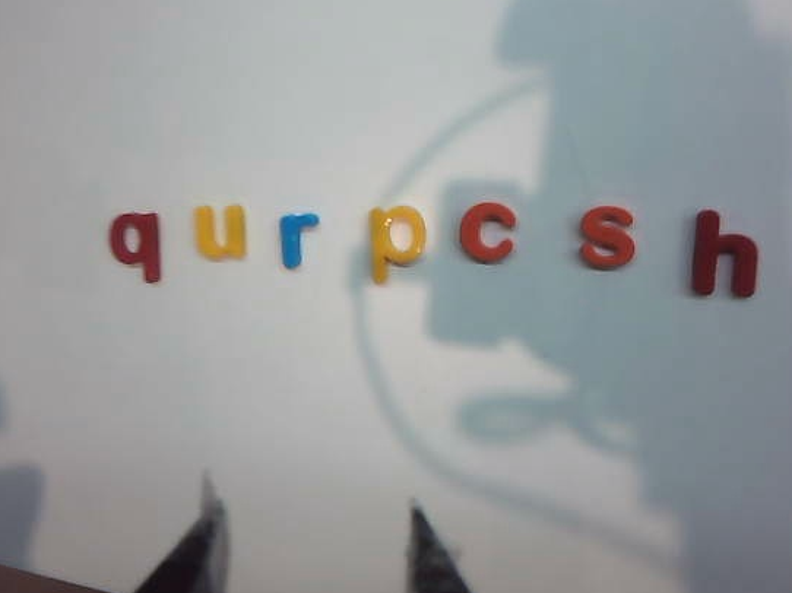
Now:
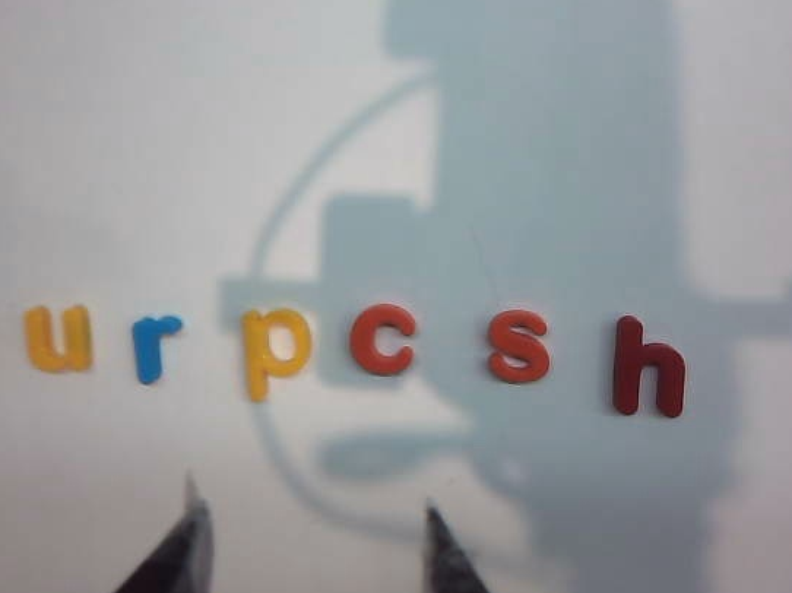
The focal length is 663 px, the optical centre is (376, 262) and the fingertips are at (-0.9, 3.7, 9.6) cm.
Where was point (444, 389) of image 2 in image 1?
[540, 275]
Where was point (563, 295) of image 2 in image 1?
[648, 193]
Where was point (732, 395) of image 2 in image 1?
out of view
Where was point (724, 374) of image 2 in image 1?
out of view
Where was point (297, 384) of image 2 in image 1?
[412, 271]
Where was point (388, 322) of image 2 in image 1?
[492, 218]
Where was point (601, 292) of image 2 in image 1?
[684, 190]
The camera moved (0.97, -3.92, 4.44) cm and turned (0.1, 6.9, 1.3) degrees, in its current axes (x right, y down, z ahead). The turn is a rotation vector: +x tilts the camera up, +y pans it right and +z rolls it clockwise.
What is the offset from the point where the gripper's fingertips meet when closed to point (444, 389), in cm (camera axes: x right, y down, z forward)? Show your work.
Match in image 1: (540, 275)
Lens distortion: small
Corrected for the turn = (540, 275) rotated by (-0.1, -6.9, -1.3) degrees = (458, 273)
Shift in y = 273 − 389 = -116 px
Pixels from centre = 273 − 262 = 11 px
Depth = (focal length × move down − pixels from centre × move ahead) / shift = (663 × (-3.92) − 11 × 4.44) / (-116) = (-2598.96 − 48.84) / (-116) = -2647.8 / (-116) = 22.8 cm
Right of the camera = (x − centre x) × depth / focal length = (444 − 376) × 22.8 / 663 = 2.3 cm
Down from the camera = (y − centre y) × depth / focal length = (389 − 262) × 22.8 / 663 = 4.4 cm
From the fingertips = (right, down, depth) − fingertips = (2.3, 4.4, 22.8) − (-0.9, 3.7, 9.6) = (3.2, 0.7, 13.2) cm
Would closing now pinch that exact spot? no
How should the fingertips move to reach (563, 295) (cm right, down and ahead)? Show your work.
Match in image 1: (648, 193)
Lens distortion: small
Corrected for the turn = (648, 193) rotated by (-0.1, -6.9, -1.3) degrees = (557, 192)
Shift in y = 192 − 295 = -103 px
Pixels from centre = 192 − 262 = -70 px
Depth = (focal length × move down − pixels from centre × move ahead) / shift = (663 × (-3.92) − (-70) × 4.44) / (-103) = (-2598.96 − (-310.8)) / (-103) = -2288.16 / (-103) = 22.2 cm
Right of the camera = (x − centre x) × depth / focal length = (563 − 376) × 22.2 / 663 = 6.3 cm
Down from the camera = (y − centre y) × depth / focal length = (295 − 262) × 22.2 / 663 = 1.1 cm
From the fingertips = (right, down, depth) − fingertips = (6.3, 1.1, 22.2) − (-0.9, 3.7, 9.6) = (7.2, -2.6, 12.6) cm
Would closing now pinch that exact spot? no
